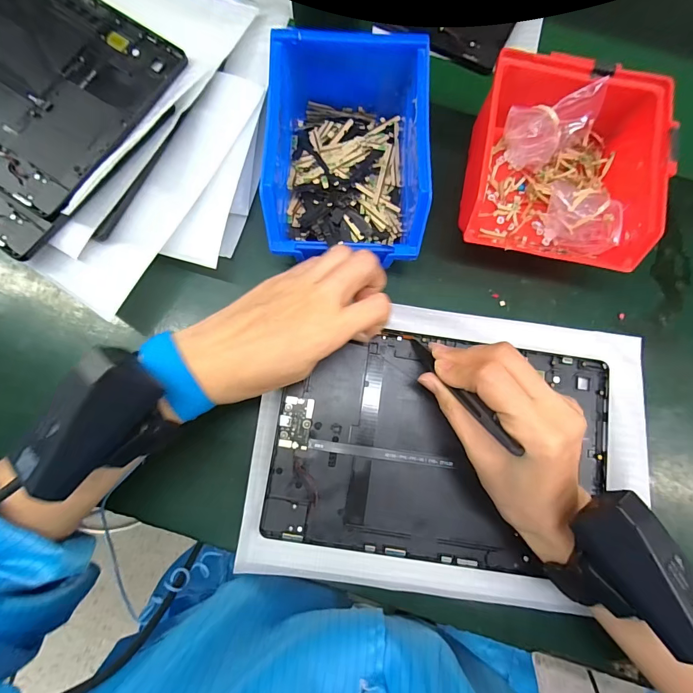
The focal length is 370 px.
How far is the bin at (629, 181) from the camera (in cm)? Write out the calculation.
Edges: (471, 134), (676, 173)
True size ≈ 15.4 cm
Apparent size = √((676 − 471)² + (173 − 134)²) = 209 px
Distance from the camera = focal length × true size ÷ apparent size = 370 × 15.4 ÷ 209 = 27.3 cm
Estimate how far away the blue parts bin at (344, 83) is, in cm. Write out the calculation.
Edges: (385, 36), (385, 267)
True size ≈ 16.9 cm
Apparent size = 267 − 36 = 231 px
Distance from the camera = focal length × true size ÷ apparent size = 370 × 16.9 ÷ 231 = 27.1 cm
